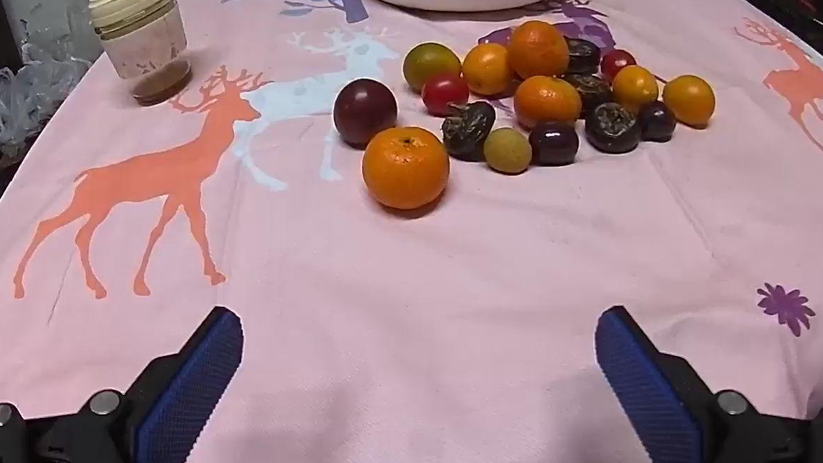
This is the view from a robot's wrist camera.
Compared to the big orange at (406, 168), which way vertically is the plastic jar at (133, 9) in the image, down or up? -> up
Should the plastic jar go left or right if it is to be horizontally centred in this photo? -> right
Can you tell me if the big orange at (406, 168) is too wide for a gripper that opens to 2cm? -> yes
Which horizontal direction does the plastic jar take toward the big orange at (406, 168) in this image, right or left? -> right
